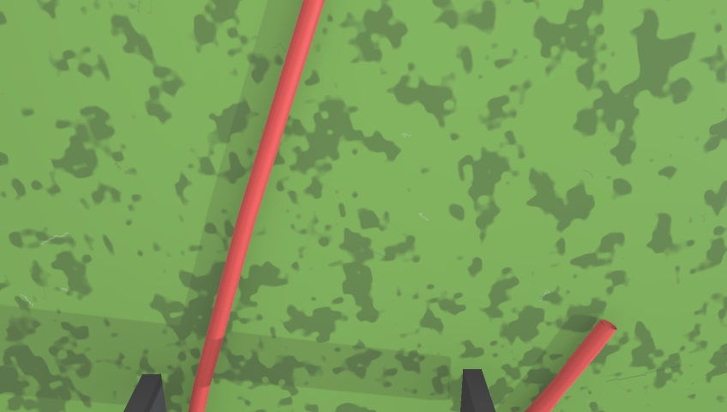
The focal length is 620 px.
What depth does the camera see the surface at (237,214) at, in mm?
Estimated at 149 millimetres.

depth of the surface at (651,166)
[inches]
About 5.8 inches.

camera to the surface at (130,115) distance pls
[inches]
The camera is 5.5 inches from the surface at (130,115).

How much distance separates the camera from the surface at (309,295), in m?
Its depth is about 0.157 metres.

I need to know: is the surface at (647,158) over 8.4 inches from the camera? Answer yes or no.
no

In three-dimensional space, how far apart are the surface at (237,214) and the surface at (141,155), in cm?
My estimate is 2.6 centimetres.

